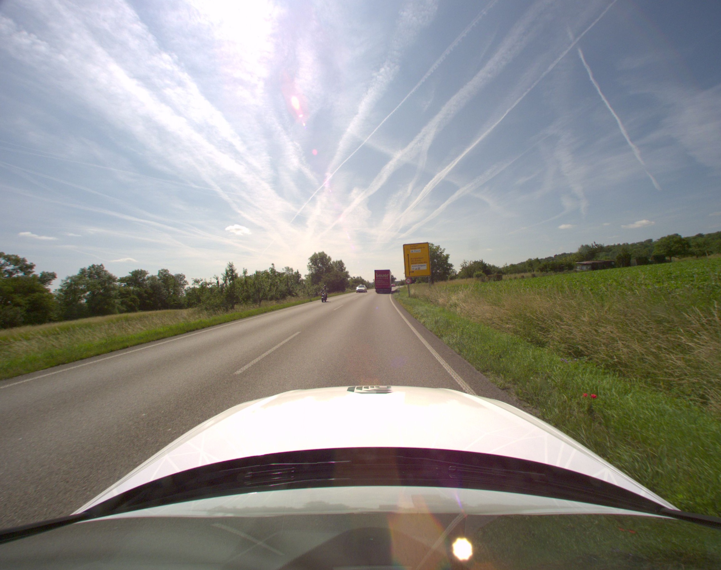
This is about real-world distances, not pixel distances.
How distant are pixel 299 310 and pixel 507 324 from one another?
1286cm

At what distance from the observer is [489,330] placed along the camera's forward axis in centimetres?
749

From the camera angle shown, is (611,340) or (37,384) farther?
(611,340)

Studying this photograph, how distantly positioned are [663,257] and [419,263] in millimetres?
66551

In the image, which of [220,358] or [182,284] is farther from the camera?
[182,284]

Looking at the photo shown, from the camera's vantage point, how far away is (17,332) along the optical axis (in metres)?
2.74

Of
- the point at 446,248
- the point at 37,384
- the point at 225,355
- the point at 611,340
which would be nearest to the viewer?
the point at 37,384

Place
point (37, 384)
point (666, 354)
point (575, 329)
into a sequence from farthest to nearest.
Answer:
point (575, 329) → point (666, 354) → point (37, 384)

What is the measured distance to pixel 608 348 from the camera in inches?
177

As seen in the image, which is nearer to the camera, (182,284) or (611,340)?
(611,340)

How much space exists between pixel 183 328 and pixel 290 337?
4.80 metres

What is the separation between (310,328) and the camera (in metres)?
9.53

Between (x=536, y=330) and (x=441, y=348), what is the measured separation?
2432 mm

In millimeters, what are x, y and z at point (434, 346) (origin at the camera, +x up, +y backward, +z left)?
(-1509, -6495, -1670)

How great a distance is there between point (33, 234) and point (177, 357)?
382cm

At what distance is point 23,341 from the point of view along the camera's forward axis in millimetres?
2711

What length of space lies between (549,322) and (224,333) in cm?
945

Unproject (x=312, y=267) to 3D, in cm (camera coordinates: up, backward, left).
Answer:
(410, -6941, 1367)

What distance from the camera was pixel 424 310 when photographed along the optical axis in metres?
13.2

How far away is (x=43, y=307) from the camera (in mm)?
2838

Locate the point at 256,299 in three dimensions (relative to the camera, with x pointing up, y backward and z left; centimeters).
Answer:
(-181, -3149, 1268)

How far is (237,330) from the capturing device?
9642 mm

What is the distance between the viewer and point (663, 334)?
3997 millimetres
